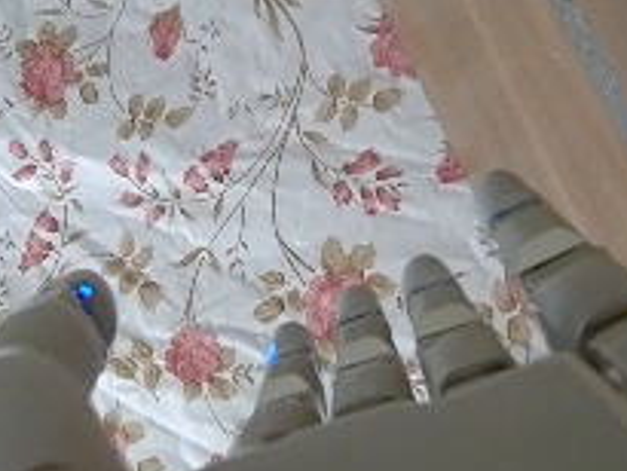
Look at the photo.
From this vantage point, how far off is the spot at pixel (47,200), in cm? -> 59.8 centimetres
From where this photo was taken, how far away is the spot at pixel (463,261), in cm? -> 56.1 centimetres
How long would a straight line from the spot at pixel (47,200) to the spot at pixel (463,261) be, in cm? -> 36.6 centimetres
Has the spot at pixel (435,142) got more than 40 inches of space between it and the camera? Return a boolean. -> False
